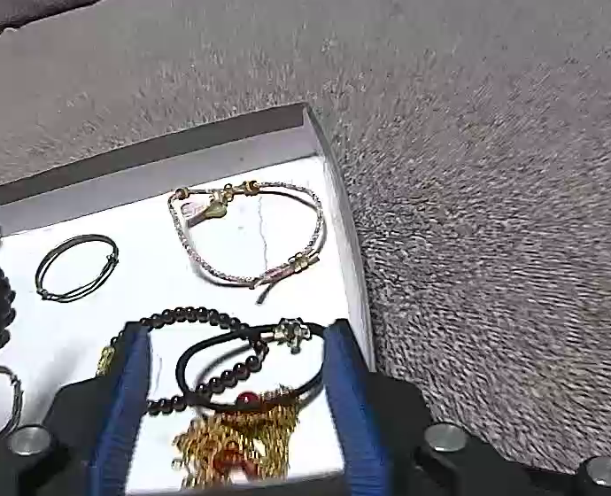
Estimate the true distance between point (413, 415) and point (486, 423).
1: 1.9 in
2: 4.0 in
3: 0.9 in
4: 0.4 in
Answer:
2
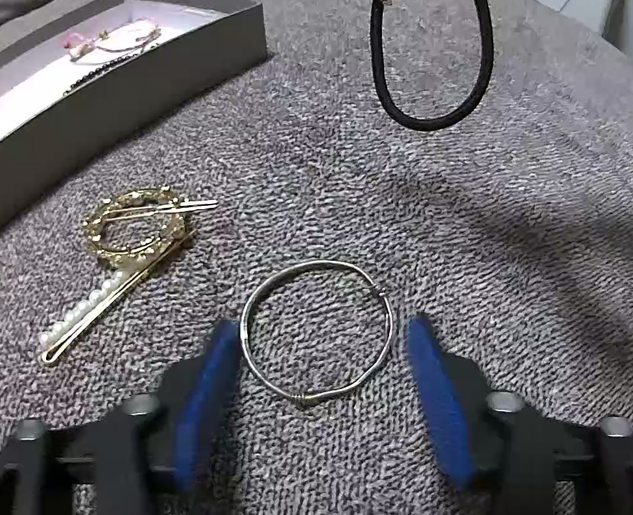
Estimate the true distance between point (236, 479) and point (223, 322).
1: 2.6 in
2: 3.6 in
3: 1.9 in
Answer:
3
